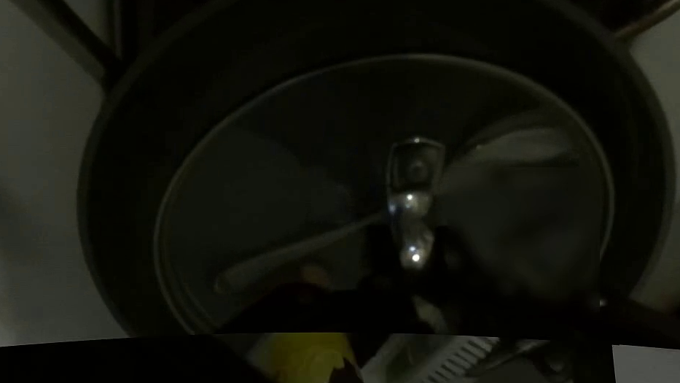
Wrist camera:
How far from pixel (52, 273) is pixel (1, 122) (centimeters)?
Just about 9.3 cm.
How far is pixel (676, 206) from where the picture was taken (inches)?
Roughly 11.3 in.
